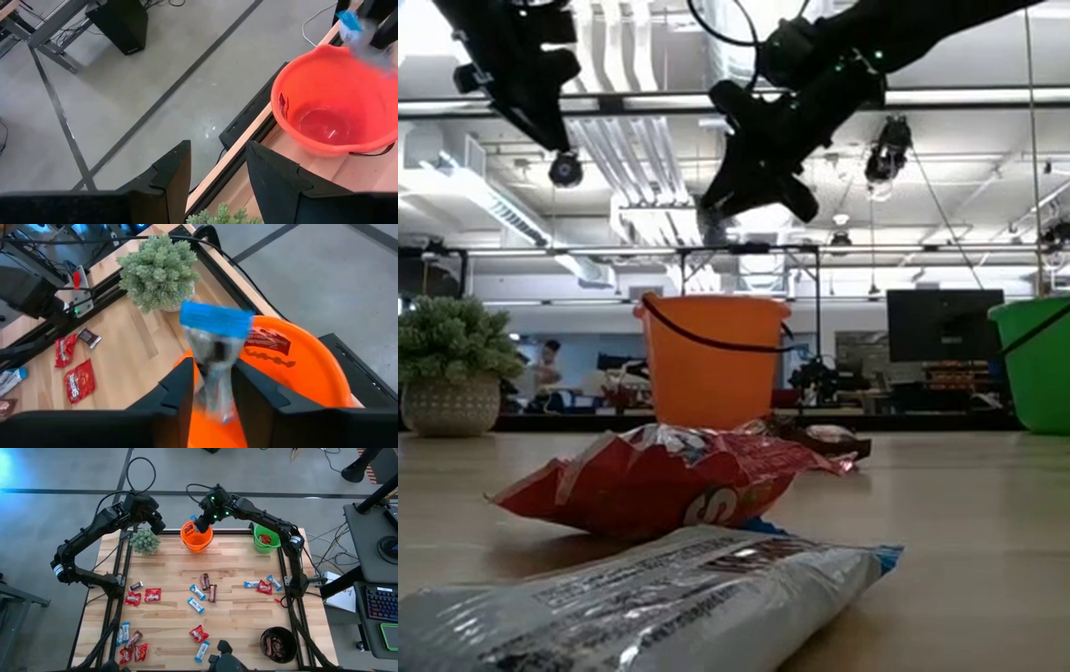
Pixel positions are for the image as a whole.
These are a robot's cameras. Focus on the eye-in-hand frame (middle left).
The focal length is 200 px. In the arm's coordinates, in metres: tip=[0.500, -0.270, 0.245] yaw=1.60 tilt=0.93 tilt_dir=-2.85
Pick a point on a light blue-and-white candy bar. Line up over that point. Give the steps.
Light blue-and-white candy bar: at (213, 359)
Going straight down, the gripper lands at: (217, 368)
Offset right in the picture ≈ 0.001 m
Offset up in the picture ≈ 0.001 m
Picture right, in the arm's axes = (cos(yaw), sin(yaw)) = (cos(1.60), sin(1.60)) = (-0.029, 1.000)
Picture up, in the arm's axes = (-sin(yaw), cos(yaw)) = (-1.000, -0.029)
Move = offset right × picture right + offset up × picture up = 0.001 × (-0.029, 1.000) + 0.001 × (-1.000, -0.029) = (-0.001, 0.001) m
New position = tip + move = (0.500, -0.270) + (-0.001, 0.001) = (0.499, -0.269) m
Length of the move = √((-0.001)² + 0.001²) = 0.001 m
Already lined up (within 0.02 m)? 0.001 < 0.02, so yes
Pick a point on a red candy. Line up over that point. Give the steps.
Red candy: at (79, 381)
Going straight down, the gripper lands at: (217, 368)
Offset right in the picture ≈ -0.357 m
Offset up in the picture ≈ 0.091 m, after correcting for the viewing angle (in raw pixels, the point is below the landing spot)
Picture right, in the arm's axes = (cos(yaw), sin(yaw)) = (cos(1.60), sin(1.60)) = (-0.029, 1.000)
Picture up, in the arm's axes = (-sin(yaw), cos(yaw)) = (-1.000, -0.029)
Move = offset right × picture right + offset up × picture up = -0.357 × (-0.029, 1.000) + 0.091 × (-1.000, -0.029) = (-0.081, -0.360) m
New position = tip + move = (0.500, -0.270) + (-0.081, -0.360) = (0.419, -0.630) m
Length of the move = √((-0.081)² + (-0.360)²) = 0.369 m
Already lined up (within 0.02 m)? 0.369 ≥ 0.02, so no
